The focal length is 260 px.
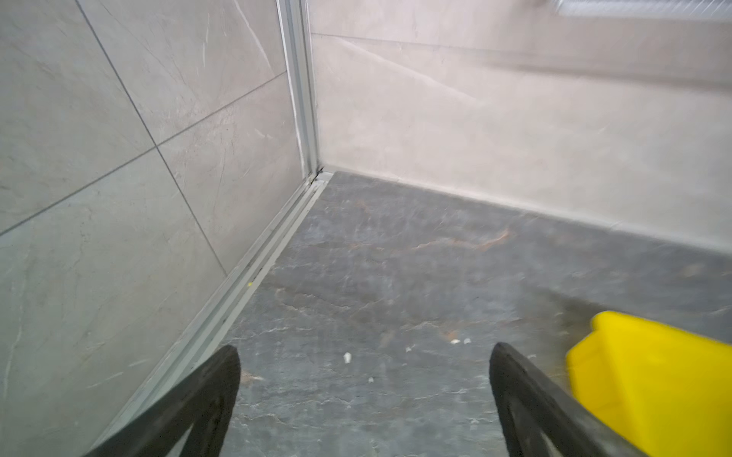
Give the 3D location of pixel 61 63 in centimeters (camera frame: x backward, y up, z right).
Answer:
(-19.2, 11.1, -22.9)

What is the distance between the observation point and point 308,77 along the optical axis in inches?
18.80

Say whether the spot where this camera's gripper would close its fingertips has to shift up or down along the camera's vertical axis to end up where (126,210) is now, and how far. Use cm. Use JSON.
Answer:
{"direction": "up", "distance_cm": 6.1}

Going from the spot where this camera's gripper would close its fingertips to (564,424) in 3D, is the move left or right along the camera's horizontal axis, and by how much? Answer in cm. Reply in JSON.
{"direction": "right", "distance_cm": 4.9}

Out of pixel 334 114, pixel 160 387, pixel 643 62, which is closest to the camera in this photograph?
pixel 160 387

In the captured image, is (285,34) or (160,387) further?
(285,34)

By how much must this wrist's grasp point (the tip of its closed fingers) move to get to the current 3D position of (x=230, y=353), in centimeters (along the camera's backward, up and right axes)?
(0.3, 0.7, -4.7)

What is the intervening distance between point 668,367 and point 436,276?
9.18 inches

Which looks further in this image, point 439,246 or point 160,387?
point 439,246

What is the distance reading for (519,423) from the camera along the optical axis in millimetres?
81

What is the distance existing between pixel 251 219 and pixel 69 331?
24.7 centimetres

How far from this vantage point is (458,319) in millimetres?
336

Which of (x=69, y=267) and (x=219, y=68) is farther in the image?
(x=219, y=68)

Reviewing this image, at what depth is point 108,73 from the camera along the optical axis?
220mm

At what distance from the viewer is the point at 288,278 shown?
37.8 centimetres

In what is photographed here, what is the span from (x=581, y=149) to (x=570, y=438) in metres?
0.494

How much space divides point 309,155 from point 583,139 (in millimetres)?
497

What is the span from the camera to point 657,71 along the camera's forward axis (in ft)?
1.112

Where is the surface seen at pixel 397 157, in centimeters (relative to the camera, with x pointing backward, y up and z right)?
(-52.7, 12.3, 6.7)

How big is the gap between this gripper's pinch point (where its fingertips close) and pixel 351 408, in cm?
21.7

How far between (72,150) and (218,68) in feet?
0.586

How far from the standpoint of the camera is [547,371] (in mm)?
295

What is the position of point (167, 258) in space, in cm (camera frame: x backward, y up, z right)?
(-31.2, -4.2, -24.1)

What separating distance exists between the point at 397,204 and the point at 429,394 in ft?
1.002

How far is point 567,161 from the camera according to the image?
0.432 m

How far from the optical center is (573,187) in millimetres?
452

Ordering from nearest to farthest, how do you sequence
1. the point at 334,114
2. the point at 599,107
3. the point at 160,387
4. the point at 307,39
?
the point at 160,387, the point at 599,107, the point at 307,39, the point at 334,114
